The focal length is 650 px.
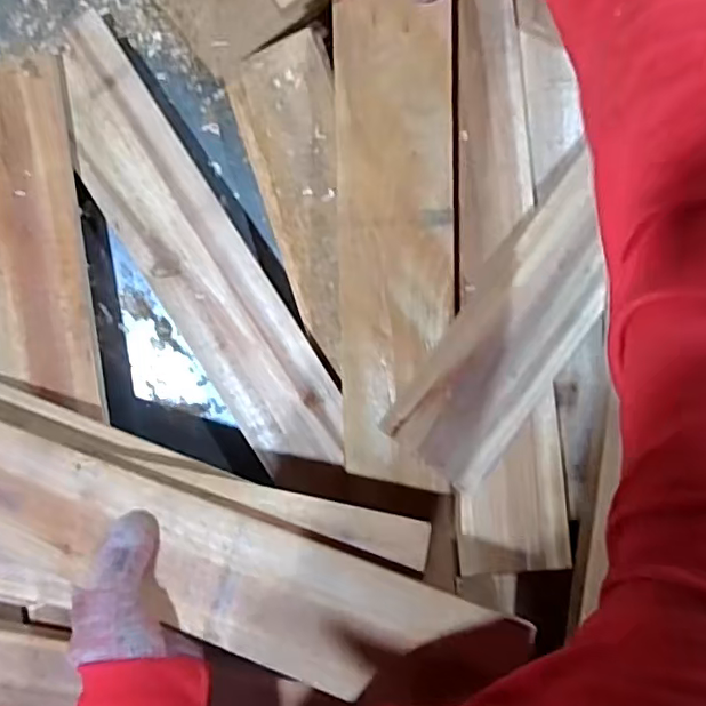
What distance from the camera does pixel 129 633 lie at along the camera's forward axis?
0.357 m

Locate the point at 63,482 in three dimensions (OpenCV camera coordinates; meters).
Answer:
(-0.189, 0.085, 0.408)

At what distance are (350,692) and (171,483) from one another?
16.6cm

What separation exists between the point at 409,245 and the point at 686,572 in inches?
11.98

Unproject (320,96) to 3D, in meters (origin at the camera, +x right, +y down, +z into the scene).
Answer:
(-0.025, -0.185, 0.486)

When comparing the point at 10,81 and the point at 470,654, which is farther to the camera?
the point at 10,81

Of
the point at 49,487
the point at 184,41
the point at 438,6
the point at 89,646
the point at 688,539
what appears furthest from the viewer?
the point at 184,41

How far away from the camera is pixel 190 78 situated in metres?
0.511

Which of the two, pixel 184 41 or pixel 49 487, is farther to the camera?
pixel 184 41

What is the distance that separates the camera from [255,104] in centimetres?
49.1

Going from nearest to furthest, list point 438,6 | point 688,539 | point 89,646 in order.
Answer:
point 688,539, point 89,646, point 438,6

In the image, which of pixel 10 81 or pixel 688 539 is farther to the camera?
pixel 10 81

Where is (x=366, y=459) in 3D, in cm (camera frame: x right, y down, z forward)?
(0.9, 7.7, 46.7)

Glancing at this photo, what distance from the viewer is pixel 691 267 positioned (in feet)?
0.828

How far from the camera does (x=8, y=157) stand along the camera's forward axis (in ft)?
1.562

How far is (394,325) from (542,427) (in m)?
0.128

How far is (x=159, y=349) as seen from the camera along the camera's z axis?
1.708 feet

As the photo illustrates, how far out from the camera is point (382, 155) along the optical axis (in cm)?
45.8

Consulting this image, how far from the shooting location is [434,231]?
1.501ft

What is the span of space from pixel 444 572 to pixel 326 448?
4.75 inches

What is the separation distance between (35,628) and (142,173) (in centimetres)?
35.5

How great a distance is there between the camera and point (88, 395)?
1.558ft

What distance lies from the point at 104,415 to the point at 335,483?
179 millimetres
